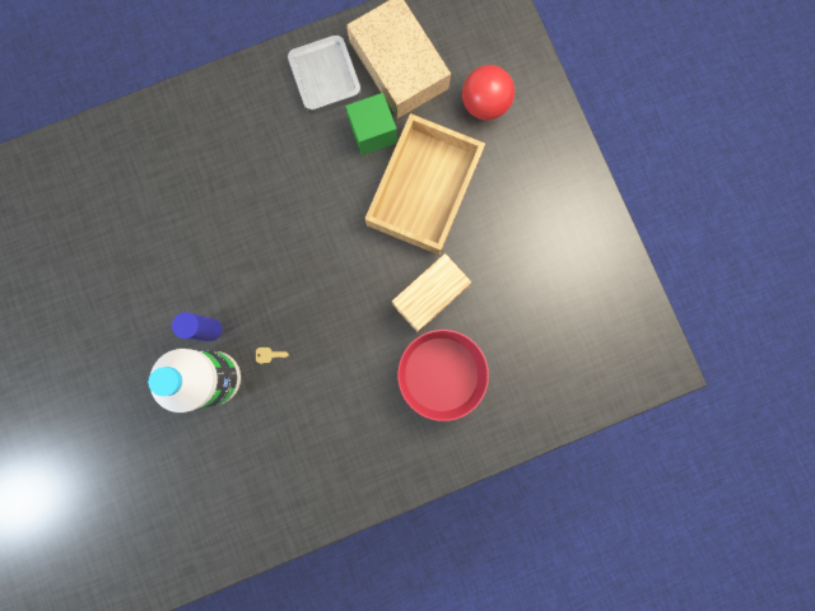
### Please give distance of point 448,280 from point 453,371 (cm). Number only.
11.9

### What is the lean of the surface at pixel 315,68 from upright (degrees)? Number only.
90

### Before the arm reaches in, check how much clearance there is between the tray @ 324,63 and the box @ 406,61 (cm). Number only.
0.9

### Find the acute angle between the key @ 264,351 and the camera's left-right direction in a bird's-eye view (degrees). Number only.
1

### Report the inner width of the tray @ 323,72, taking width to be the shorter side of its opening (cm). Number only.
6.5

